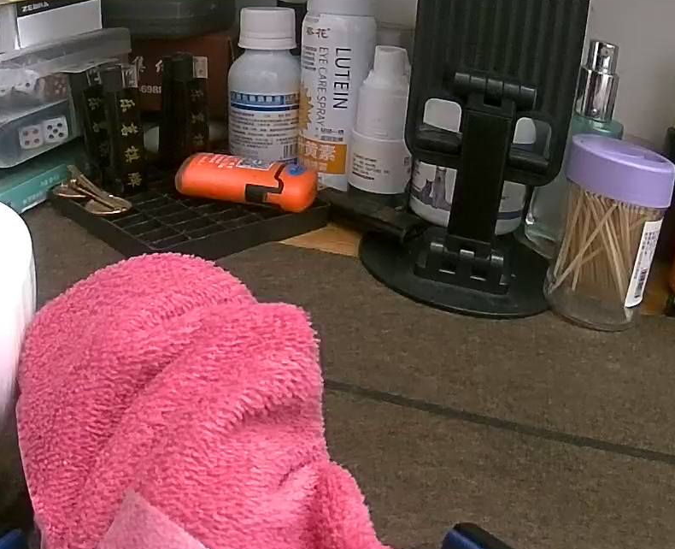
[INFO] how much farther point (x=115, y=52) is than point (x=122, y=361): 228 mm.
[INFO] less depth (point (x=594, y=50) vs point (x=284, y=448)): Point (x=284, y=448).
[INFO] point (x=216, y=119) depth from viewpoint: 363 mm.
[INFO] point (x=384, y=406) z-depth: 199 mm.
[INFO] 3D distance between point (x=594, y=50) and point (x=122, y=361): 268 mm.
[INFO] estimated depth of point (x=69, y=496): 97 mm.
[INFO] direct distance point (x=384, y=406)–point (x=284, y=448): 96 mm.
